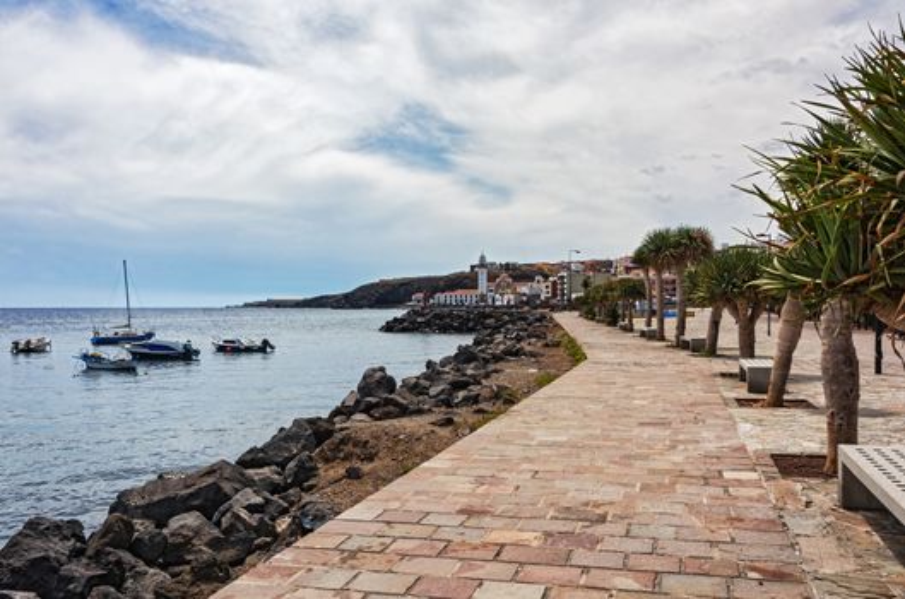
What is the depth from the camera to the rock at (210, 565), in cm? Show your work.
Edges: (190, 569), (230, 569)
Physical size across the line of sight ≈ 32.3 cm
Apparent size = 230 − 190 = 40 px
Focal length ≈ 820 px
Depth = focal length × physical size ÷ apparent size = 820 × 32.3 ÷ 40 = 662.1 cm
